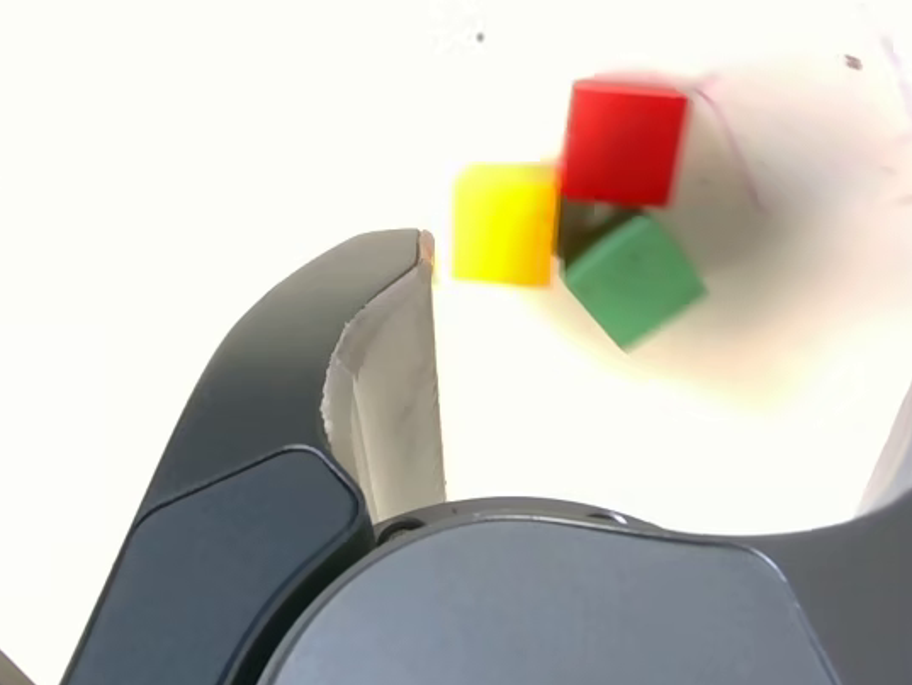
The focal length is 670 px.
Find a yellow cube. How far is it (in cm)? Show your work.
Position in the image: (501, 225)
Edge pixels: (451, 222), (558, 225)
Apparent size = √((558 − 451)² + (225 − 222)²) = 107 px
True size ≈ 4.1 cm
Depth = focal length × true size / apparent size = 670 × 4.1 / 107 = 25.7 cm
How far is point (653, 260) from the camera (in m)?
0.248
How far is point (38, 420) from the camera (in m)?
0.393
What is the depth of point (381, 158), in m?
0.294
